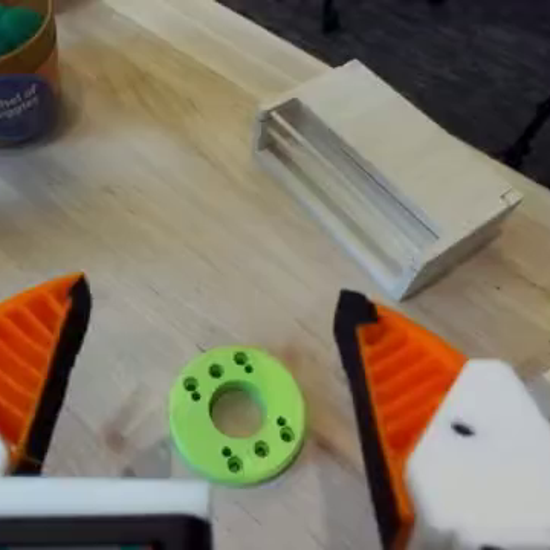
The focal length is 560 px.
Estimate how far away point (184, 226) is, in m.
0.45
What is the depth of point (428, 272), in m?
0.41
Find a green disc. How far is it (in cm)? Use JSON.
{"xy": [240, 460], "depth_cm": 34.3}
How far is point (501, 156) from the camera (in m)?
1.68
